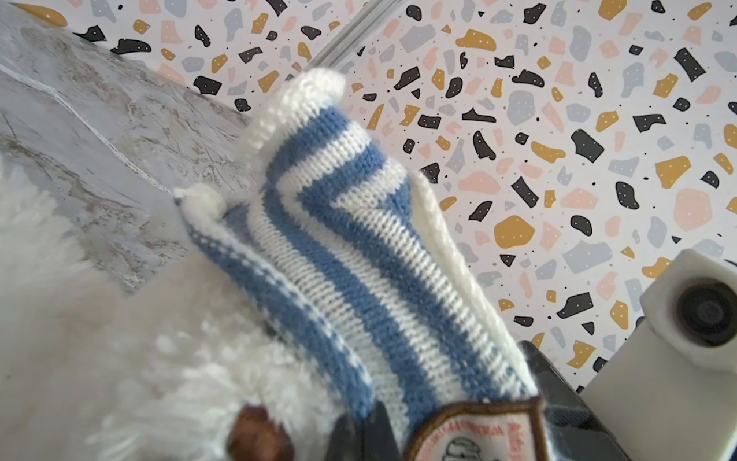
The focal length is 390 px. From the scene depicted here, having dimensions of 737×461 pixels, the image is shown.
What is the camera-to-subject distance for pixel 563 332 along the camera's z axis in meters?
0.676

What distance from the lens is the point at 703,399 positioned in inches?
5.54

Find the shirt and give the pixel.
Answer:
(341, 227)

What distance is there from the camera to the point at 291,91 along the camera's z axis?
3.54 inches

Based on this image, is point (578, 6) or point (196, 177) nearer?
point (196, 177)

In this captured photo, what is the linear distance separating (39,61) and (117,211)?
189 millimetres

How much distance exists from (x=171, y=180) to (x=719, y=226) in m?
0.804

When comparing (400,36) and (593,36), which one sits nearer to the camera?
(593,36)

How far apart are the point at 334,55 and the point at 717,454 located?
80.9cm

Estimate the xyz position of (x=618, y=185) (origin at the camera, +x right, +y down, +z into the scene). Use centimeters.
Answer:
(42.0, -7.2, 66.1)

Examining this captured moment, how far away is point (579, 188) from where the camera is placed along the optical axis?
0.679 m

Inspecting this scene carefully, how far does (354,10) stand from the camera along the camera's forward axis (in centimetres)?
75.7

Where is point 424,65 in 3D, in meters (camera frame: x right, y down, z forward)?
(0.111, -0.311, 0.768)

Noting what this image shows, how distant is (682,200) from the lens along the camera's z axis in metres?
0.632

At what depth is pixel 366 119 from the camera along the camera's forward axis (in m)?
0.802

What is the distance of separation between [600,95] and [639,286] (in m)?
0.306

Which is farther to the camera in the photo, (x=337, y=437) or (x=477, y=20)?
(x=477, y=20)

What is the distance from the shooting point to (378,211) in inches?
3.50
